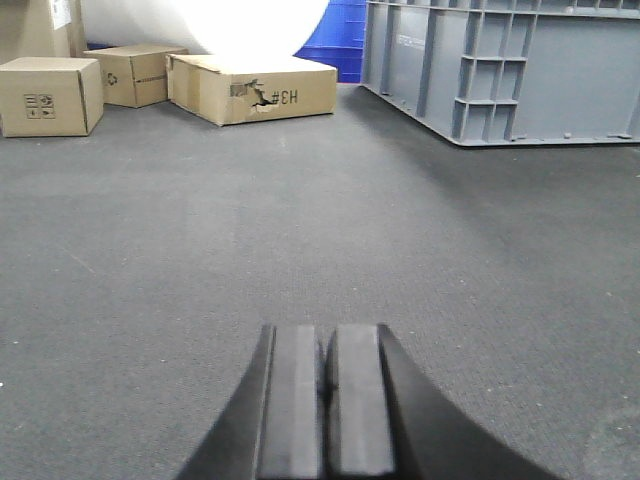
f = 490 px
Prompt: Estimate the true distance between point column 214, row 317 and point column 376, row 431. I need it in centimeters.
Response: roughly 30.4 cm

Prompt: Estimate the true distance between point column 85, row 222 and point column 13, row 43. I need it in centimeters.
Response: roughly 57.5 cm

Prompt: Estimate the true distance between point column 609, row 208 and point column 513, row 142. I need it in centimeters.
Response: roughly 23.4 cm

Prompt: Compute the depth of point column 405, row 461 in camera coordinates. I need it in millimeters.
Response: 68 mm.

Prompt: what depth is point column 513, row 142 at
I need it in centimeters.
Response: Roughly 78.6 cm from the viewpoint.

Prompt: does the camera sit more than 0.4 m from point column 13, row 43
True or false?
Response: true

